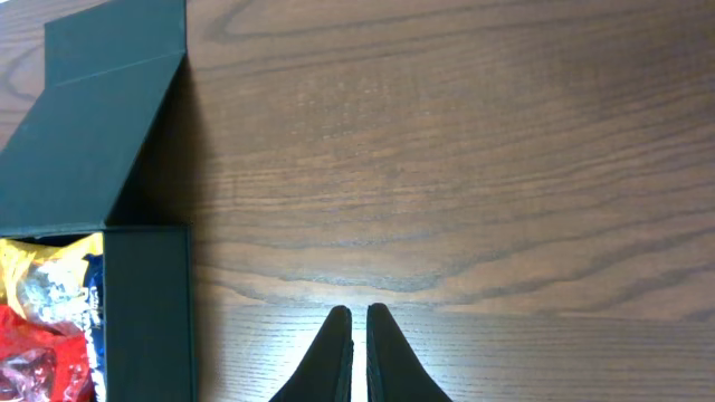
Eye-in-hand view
Is the point at 254,333 further away from the camera than the point at 410,266?
A: No B: Yes
B
Depth-wise, the point at 31,30 or the point at 335,352: which comes first?
A: the point at 335,352 B: the point at 31,30
A
Need depth of the point at 480,24 from the camera.
A: 25.5 cm B: 16.7 cm C: 10.9 cm
A
